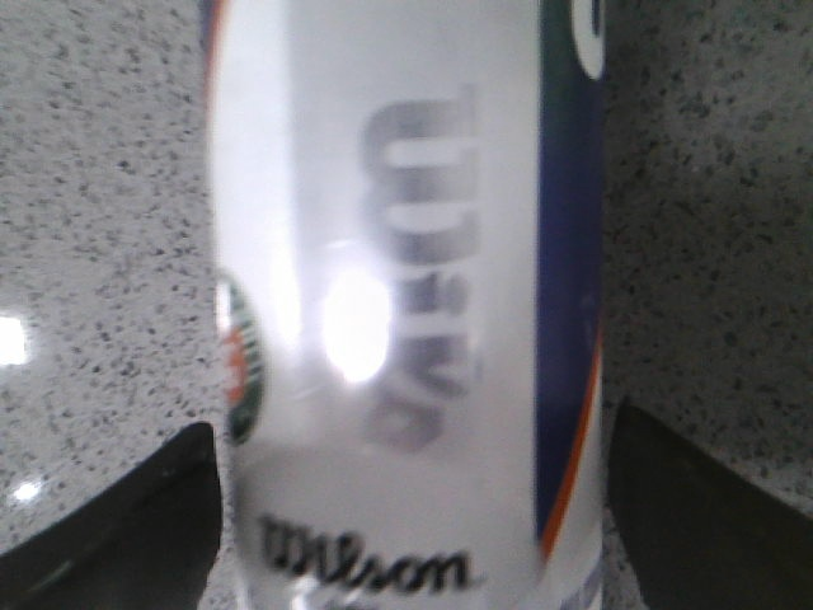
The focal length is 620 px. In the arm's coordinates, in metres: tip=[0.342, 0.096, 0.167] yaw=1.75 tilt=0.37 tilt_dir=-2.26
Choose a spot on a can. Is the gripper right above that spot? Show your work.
Can: pixel (404, 146)
Where the gripper would land: (415, 461)
Offset right in the image ≈ 0.009 m
Offset up in the image ≈ 0.052 m
Image right, in the arm's axes = (cos(yaw), sin(yaw)) = (cos(1.75), sin(1.75)) = (-0.178, 0.984)
Image up, in the arm's axes = (-sin(yaw), cos(yaw)) = (-0.984, -0.178)
Move = offset right · image right + offset up · image up = 0.009 · (-0.178, 0.984) + 0.052 · (-0.984, -0.178) = (-0.053, 0.000) m
Goal = tip + move = (0.342, 0.096) + (-0.053, 0.000) = (0.289, 0.096) m
Distance to move = √((-0.053)² + 0.000²) = 0.053 m
Lined up (within 0.02 m)? 0.053 ≥ 0.02, so no
